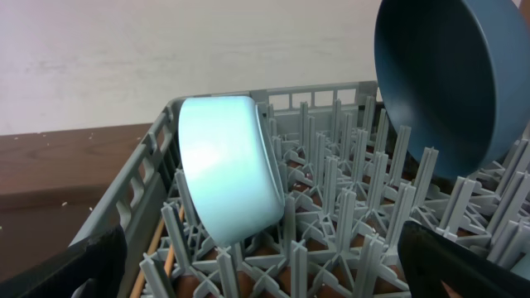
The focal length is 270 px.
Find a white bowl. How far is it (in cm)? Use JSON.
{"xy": [224, 165], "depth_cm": 15.9}
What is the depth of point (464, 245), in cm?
26.8
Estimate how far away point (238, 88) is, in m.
0.58
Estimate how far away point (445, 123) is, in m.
0.32
